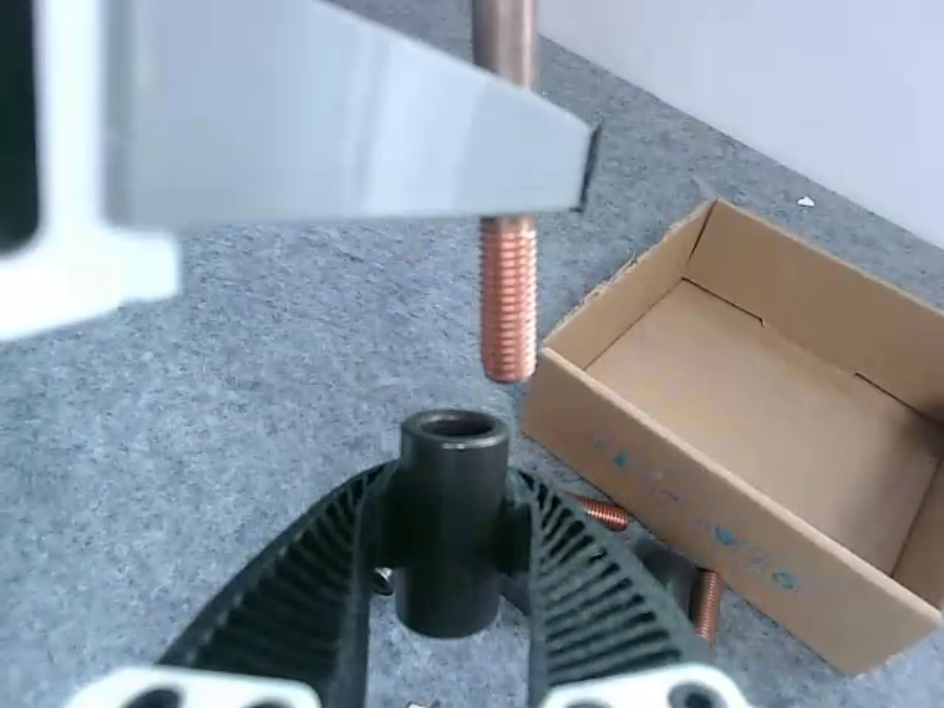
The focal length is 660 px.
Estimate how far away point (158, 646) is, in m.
0.215
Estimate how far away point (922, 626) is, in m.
0.200
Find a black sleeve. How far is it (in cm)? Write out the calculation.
Pixel: (446, 516)
Opposite edges: (438, 636), (453, 409)
Size in the image = sqrt((453 - 438)^2 + (636 - 409)^2) = 227 px
True size ≈ 3.9 cm
Depth = focal length * true size / size in the image = 660 * 3.9 / 227 = 11.3 cm
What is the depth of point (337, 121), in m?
0.061
